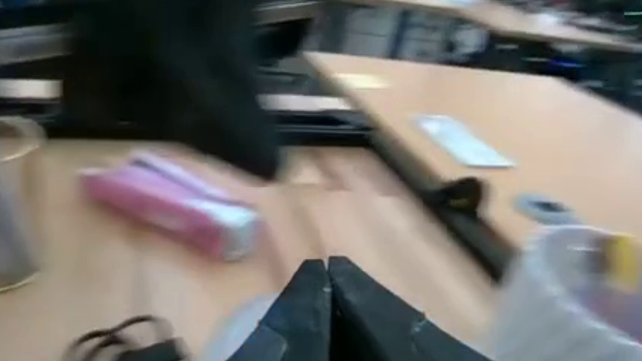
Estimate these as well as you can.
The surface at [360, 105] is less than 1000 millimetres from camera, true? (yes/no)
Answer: Yes
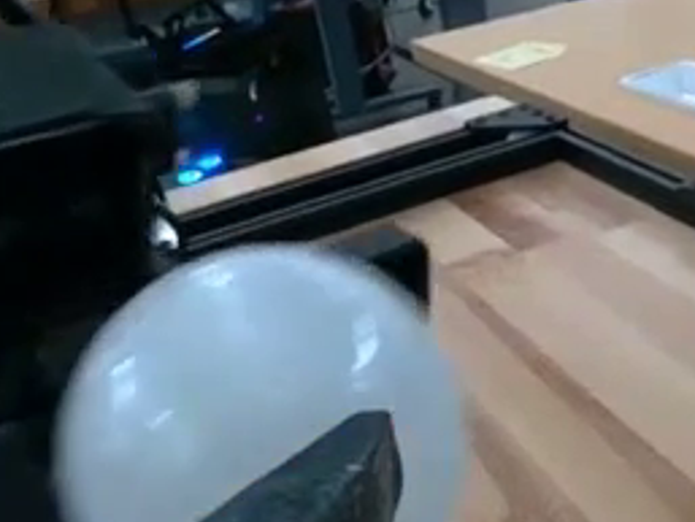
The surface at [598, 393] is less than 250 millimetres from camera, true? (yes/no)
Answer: No
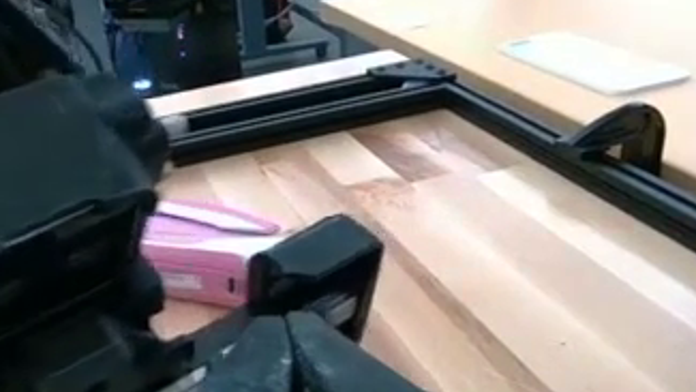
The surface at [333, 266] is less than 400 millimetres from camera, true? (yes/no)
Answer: Yes
